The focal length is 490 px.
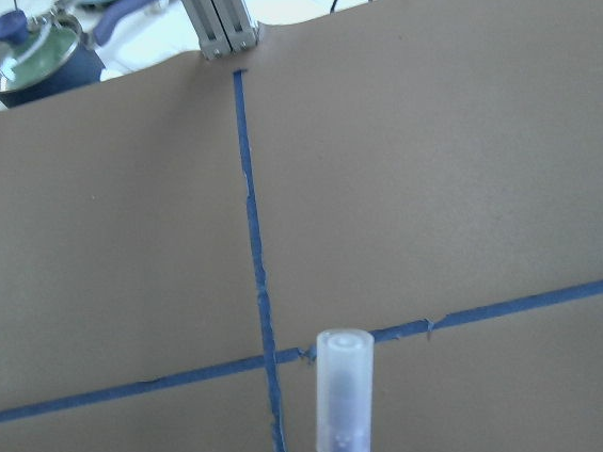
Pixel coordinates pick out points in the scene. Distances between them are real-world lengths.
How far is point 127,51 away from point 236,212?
1.633ft

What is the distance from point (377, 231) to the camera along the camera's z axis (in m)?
0.425

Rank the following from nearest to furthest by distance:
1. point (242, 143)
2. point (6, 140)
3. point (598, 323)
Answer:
1. point (598, 323)
2. point (242, 143)
3. point (6, 140)

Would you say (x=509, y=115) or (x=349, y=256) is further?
(x=509, y=115)

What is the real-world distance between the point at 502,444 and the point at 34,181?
1.745 ft

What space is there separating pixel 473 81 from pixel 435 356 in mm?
281

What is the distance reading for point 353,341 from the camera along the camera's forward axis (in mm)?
123

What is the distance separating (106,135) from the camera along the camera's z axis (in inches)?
22.52

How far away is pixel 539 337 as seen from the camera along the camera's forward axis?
349 millimetres

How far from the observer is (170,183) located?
0.509 meters

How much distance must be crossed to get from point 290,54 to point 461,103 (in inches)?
8.16

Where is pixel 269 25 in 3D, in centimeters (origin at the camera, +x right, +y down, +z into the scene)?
(-3.9, -24.4, 60.3)

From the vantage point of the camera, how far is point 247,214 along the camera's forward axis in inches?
18.36

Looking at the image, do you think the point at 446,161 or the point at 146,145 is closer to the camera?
the point at 446,161

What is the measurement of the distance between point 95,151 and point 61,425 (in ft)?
0.984

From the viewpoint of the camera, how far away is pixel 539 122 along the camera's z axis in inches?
17.58

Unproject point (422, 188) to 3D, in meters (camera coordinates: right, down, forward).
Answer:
(0.107, -0.033, 0.438)

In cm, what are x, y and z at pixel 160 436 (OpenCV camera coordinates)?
(-10.7, 16.1, 37.2)

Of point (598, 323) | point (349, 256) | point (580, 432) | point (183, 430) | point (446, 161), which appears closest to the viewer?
point (580, 432)

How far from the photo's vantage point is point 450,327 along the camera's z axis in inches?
14.45

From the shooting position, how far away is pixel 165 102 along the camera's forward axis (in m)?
0.578

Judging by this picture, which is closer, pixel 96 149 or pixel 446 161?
pixel 446 161

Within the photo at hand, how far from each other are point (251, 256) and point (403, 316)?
14.4 centimetres
